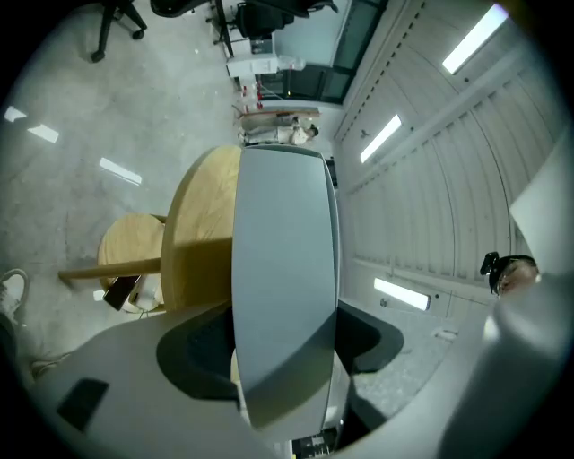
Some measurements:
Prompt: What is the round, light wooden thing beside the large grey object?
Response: It looks like a round wooden table.

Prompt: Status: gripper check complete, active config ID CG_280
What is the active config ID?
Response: CG_280

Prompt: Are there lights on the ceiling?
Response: Yes, several are lit.

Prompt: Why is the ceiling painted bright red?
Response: The ceiling isn't red; it is white or pale grey.

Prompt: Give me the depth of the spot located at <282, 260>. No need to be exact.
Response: 7 centimeters

